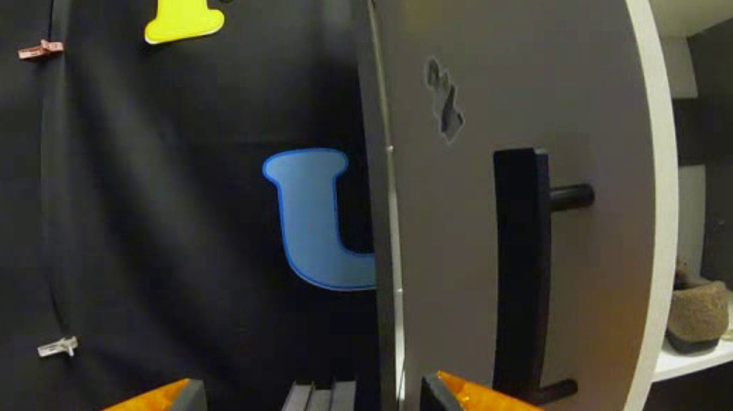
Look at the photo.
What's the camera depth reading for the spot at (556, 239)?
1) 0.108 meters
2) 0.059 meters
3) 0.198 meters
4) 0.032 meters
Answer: 3) 0.198 meters
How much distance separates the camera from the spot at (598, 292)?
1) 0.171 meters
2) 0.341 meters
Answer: 1) 0.171 meters
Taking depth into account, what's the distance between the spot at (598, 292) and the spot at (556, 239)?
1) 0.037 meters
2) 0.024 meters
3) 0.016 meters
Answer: 1) 0.037 meters
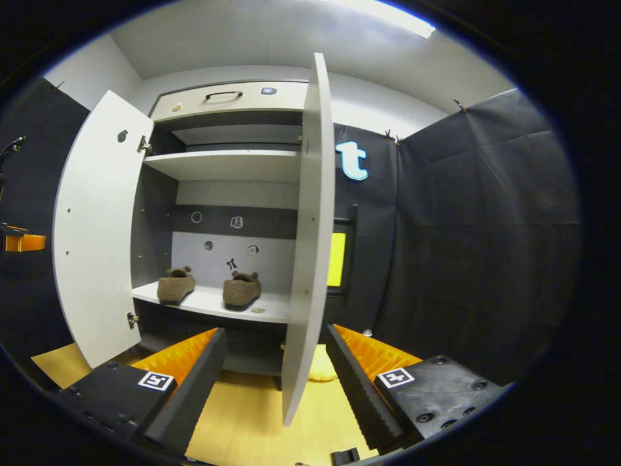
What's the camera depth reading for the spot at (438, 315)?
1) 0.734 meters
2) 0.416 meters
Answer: 1) 0.734 meters
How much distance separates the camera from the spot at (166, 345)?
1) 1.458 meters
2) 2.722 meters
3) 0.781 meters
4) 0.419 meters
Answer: 4) 0.419 meters
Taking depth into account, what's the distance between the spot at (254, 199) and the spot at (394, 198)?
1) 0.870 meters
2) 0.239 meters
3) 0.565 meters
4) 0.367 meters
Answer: 1) 0.870 meters
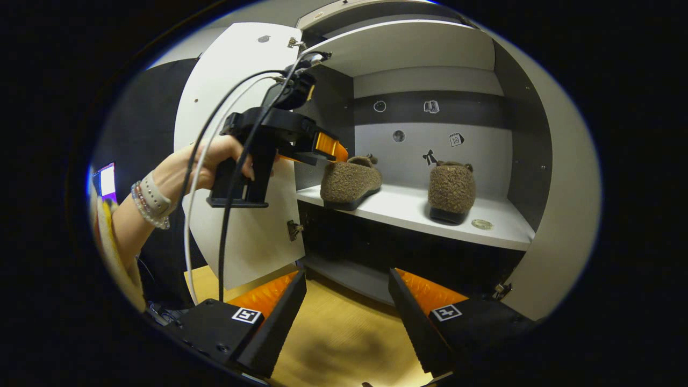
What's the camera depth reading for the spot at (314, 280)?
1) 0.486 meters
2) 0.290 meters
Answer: 1) 0.486 meters
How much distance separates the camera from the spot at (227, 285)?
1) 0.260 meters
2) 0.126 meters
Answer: 1) 0.260 meters
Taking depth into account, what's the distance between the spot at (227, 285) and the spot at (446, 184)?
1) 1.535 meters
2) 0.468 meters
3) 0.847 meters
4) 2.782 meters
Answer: 2) 0.468 meters
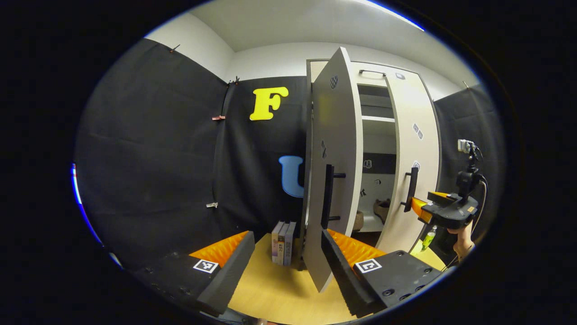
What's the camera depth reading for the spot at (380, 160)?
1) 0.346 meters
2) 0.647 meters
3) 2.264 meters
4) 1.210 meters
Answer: 2) 0.647 meters
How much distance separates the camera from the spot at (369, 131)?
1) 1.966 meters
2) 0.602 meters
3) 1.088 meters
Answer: 2) 0.602 meters
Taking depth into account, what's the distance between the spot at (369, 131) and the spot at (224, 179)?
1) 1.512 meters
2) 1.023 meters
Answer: 2) 1.023 meters
